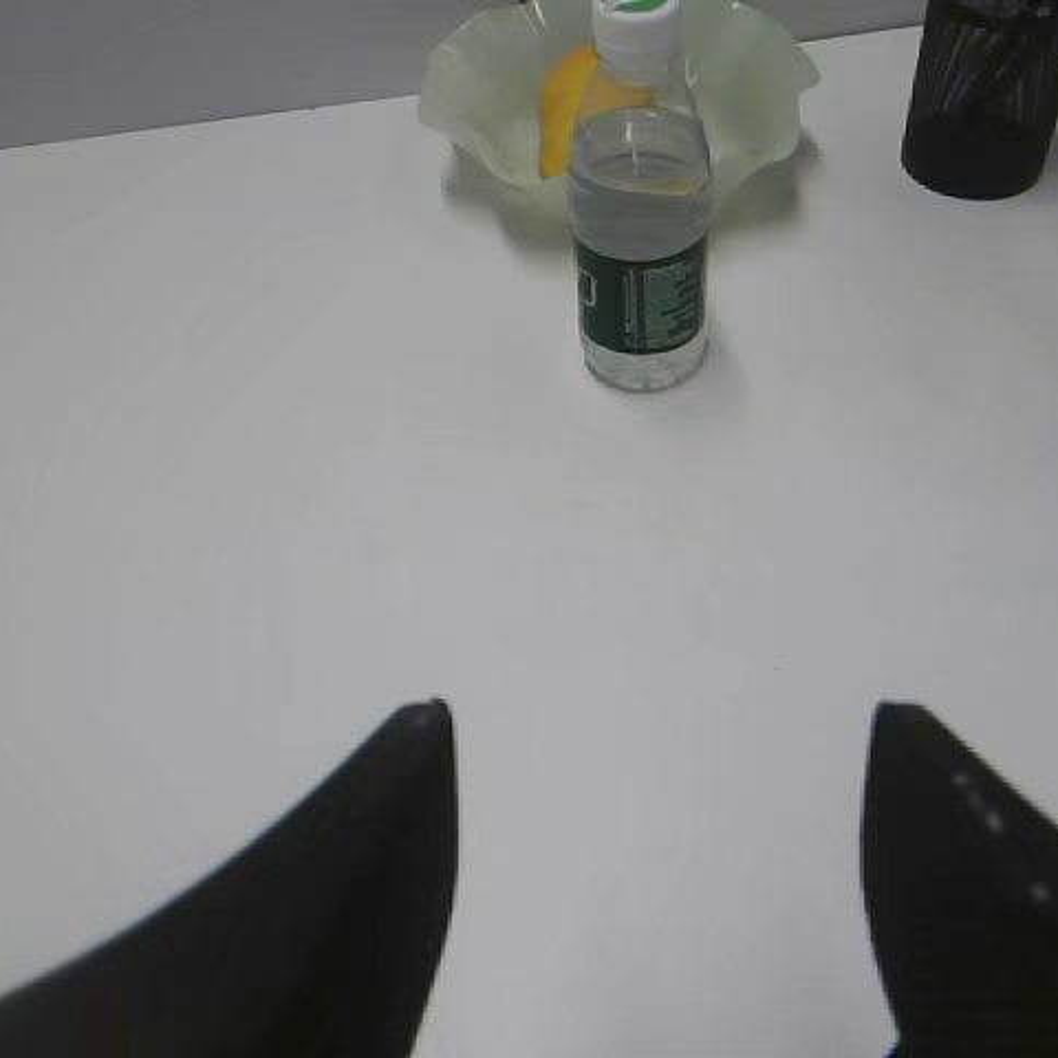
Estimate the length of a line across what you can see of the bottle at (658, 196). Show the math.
True size ≈ 5.6 cm
Opposite edges: (569, 196), (708, 196)
Size in pixels = 708 - 569 = 139 px
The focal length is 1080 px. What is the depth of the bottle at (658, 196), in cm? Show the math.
Depth = focal length · true size / size in pixels = 1080 · 5.6 / 139 = 43.5 cm
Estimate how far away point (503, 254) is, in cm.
56.8
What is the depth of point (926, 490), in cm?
45.5
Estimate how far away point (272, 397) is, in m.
0.499
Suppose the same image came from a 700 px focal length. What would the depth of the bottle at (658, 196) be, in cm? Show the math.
Depth = focal length · true size / size in pixels = 700 · 5.6 / 139 = 28.2 cm
